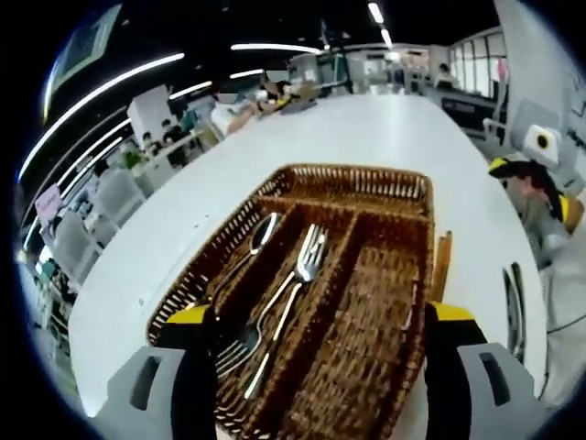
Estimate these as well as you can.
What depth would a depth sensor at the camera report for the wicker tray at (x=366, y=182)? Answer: 28.8 centimeters
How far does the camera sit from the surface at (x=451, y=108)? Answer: 171.0 centimeters
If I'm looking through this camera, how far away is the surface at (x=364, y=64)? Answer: 322.7 centimeters
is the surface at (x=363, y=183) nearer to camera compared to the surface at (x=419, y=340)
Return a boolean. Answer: false
